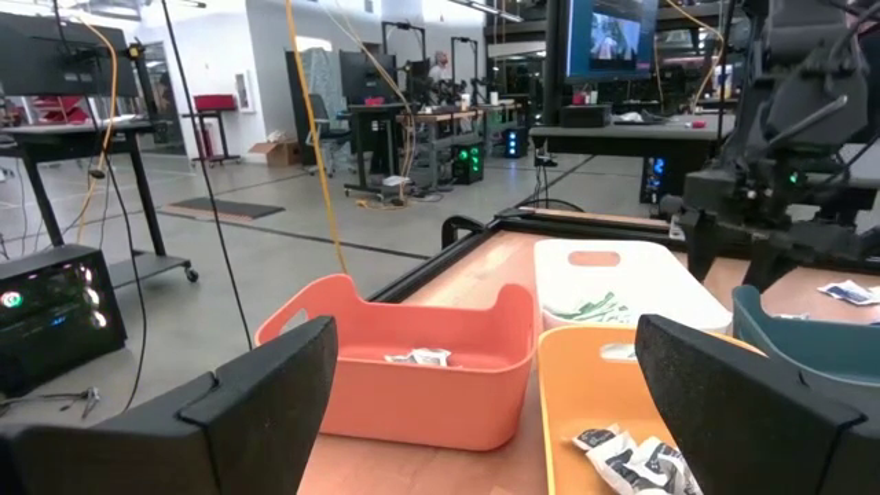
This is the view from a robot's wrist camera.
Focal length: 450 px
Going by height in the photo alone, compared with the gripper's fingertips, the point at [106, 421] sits lower.
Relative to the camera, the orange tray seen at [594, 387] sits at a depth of 12.9in.
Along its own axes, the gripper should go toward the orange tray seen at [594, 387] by 4.0in to the right and 5.9in down.
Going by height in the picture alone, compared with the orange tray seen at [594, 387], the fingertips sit higher.
